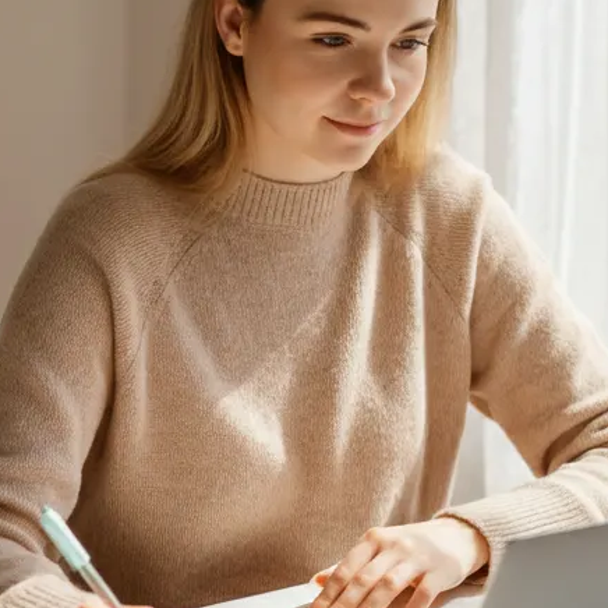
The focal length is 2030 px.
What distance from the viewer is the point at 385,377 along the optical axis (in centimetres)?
193

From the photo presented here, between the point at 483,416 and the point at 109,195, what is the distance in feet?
1.92

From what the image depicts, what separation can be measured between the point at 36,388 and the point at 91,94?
3.84 feet

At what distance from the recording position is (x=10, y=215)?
2.77 meters

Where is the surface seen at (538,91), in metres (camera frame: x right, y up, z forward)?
(0.25, 0.23, 2.24)

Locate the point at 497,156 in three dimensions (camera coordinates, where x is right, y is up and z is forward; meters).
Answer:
(0.21, 0.16, 2.26)

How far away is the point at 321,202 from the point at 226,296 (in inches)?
5.1

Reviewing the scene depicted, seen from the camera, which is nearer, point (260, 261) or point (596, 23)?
point (260, 261)

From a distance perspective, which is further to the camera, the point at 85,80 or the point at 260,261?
the point at 85,80

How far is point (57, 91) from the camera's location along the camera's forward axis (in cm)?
278

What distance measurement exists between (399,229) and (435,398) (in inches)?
6.6

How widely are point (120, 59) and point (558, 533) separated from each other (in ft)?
5.63

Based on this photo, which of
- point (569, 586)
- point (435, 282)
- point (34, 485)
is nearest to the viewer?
point (569, 586)

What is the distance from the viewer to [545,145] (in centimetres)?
225

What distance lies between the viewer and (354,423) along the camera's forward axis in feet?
6.24

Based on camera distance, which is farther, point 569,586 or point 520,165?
point 520,165

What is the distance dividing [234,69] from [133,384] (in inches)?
11.8

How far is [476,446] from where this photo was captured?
7.49 feet

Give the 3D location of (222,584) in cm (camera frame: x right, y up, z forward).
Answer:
(-7, -26, 187)

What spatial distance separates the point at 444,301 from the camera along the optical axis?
1.95 metres

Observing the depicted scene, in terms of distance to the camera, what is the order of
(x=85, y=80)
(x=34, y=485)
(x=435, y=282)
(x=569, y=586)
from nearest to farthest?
(x=569, y=586) → (x=34, y=485) → (x=435, y=282) → (x=85, y=80)

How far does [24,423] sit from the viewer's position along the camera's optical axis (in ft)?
5.51

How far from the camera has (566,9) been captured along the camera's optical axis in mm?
2222
